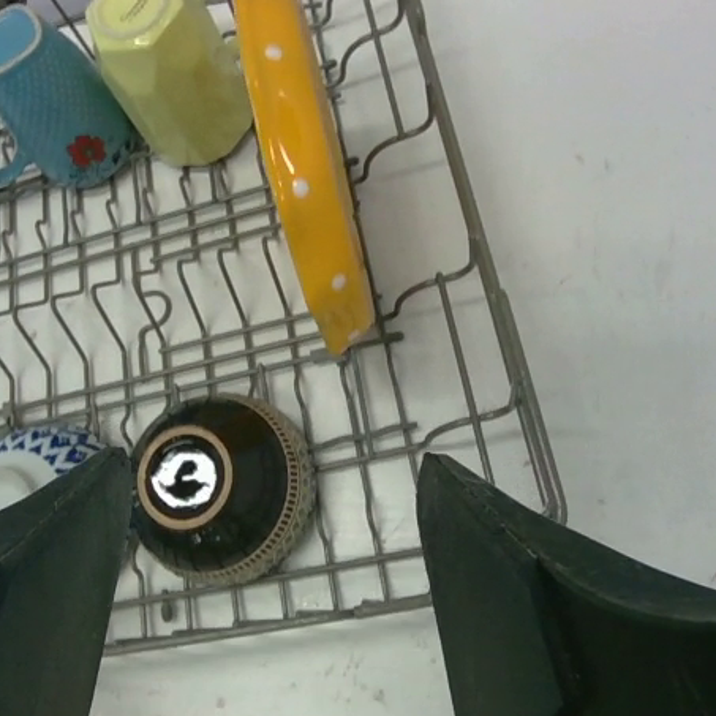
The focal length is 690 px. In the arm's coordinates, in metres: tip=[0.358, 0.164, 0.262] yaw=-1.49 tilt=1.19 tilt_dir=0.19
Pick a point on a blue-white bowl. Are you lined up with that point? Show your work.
Blue-white bowl: pixel (37, 454)
Where the gripper would land if it went straight down: (402, 543)
Gap right in the image: about -0.203 m
Gap up in the image: about 0.051 m
Image right, in the arm's axes = (cos(yaw), sin(yaw)) = (cos(-1.49), sin(-1.49)) = (0.081, -0.997)
Image up, in the arm's axes = (-sin(yaw), cos(yaw)) = (0.997, 0.081)
Move = gap right * image right + gap up * image up = -0.203 * (0.081, -0.997) + 0.051 * (0.997, 0.081) = (0.034, 0.207) m
Goal = tip + move = (0.358, 0.164) + (0.034, 0.207) = (0.392, 0.371) m
Distance to move = sqrt(0.034^2 + 0.207^2) = 0.210 m
Lined up (within 0.02 m)? 0.210 >= 0.02, so no
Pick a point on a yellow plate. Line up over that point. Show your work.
Yellow plate: pixel (283, 75)
Where the gripper would land if it went straight down: (402, 543)
Gap right in the image: about -0.017 m
Gap up in the image: about 0.169 m
Image right, in the arm's axes = (cos(yaw), sin(yaw)) = (cos(-1.49), sin(-1.49)) = (0.081, -0.997)
Image up, in the arm's axes = (-sin(yaw), cos(yaw)) = (0.997, 0.081)
Move = gap right * image right + gap up * image up = -0.017 * (0.081, -0.997) + 0.169 * (0.997, 0.081) = (0.167, 0.031) m
Goal = tip + move = (0.358, 0.164) + (0.167, 0.031) = (0.525, 0.195) m
Distance to move = sqrt(0.167^2 + 0.031^2) = 0.170 m
Lined up before moving (within 0.02 m)? 0.170 >= 0.02, so no
